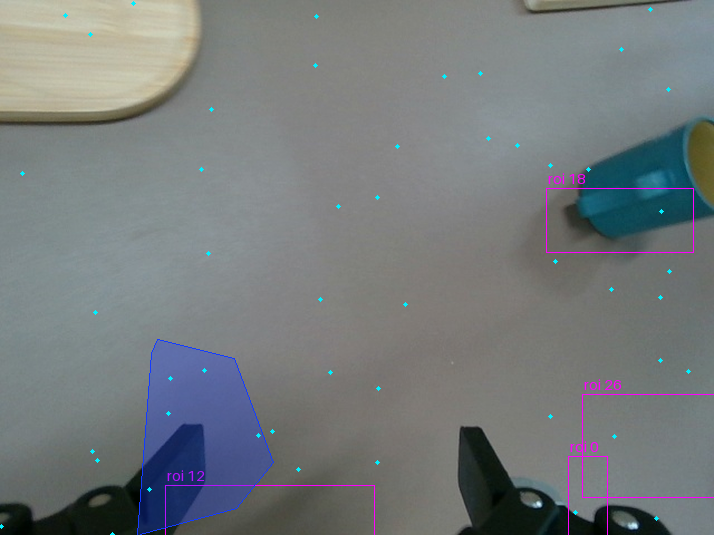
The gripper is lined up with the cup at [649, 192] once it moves 23.6 cm to the right and 10.9 cm up.
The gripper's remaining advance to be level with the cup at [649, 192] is 18.2 cm.
